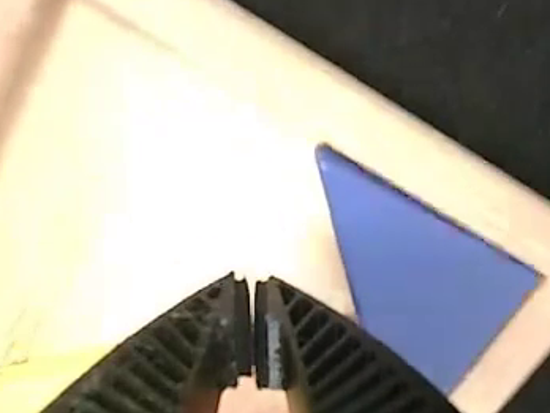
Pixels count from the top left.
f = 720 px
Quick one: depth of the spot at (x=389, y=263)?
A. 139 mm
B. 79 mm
A
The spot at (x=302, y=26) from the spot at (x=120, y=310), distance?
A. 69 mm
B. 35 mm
A
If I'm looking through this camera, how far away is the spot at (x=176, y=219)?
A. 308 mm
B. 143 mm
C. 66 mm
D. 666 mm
B
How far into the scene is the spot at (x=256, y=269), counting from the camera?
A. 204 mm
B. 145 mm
B
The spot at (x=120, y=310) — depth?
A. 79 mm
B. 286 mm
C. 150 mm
C
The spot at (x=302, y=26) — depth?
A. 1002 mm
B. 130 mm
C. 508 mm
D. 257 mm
B
